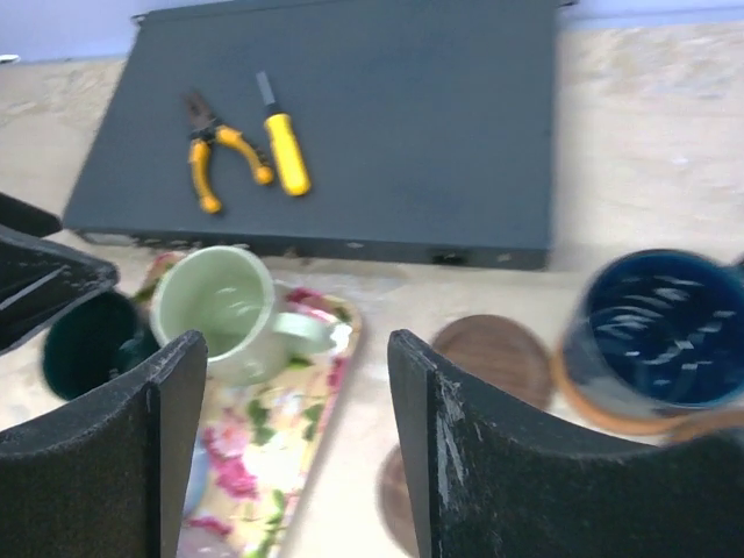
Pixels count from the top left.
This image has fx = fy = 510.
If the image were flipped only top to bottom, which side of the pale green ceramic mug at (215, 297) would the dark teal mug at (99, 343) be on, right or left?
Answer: left
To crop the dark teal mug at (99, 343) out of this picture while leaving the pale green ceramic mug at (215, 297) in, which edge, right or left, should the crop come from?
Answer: left
